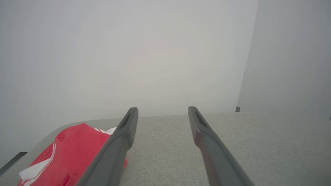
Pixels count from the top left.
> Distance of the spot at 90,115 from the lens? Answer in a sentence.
Measured from the camera, the spot at 90,115 is 62.2 cm away.
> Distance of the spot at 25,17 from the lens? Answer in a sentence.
Measured from the camera, the spot at 25,17 is 43.0 cm away.
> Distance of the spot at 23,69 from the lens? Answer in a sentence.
Measured from the camera, the spot at 23,69 is 50.3 cm away.
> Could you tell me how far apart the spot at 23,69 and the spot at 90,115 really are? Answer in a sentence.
Measured in 3D, the distance from the spot at 23,69 to the spot at 90,115 is 33.6 cm.
